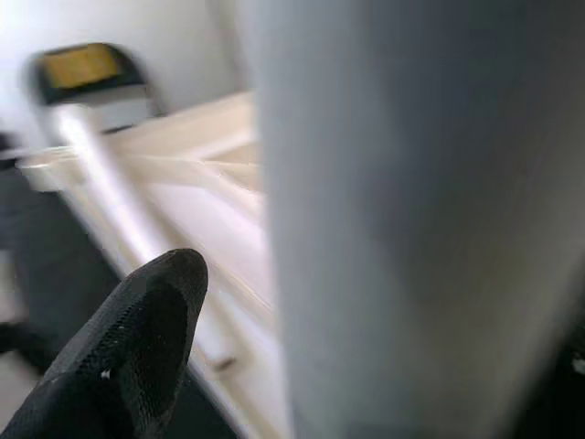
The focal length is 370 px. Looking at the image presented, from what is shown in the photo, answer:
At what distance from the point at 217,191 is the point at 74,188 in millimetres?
128

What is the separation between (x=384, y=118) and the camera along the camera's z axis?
8.1cm

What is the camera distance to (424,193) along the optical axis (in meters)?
0.054

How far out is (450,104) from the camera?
6.8 centimetres

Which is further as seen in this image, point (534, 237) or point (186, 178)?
point (186, 178)

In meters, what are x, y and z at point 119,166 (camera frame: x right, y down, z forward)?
(-0.173, -0.047, 0.368)

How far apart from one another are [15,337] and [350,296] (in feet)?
0.955

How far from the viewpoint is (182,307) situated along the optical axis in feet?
0.259

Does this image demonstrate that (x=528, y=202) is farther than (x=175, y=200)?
No

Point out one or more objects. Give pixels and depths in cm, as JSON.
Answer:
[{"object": "leg", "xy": [402, 230], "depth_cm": 5.6}]

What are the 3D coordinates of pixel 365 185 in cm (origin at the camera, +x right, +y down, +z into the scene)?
(1.7, -0.7, 8.6)

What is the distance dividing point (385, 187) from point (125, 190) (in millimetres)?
301

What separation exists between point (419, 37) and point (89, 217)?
29.8 centimetres

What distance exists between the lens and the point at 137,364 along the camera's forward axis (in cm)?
6.4

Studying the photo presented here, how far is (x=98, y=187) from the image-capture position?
30.4 centimetres

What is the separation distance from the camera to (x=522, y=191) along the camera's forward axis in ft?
0.165

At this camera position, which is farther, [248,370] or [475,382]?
[248,370]

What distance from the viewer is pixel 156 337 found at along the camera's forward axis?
70 mm
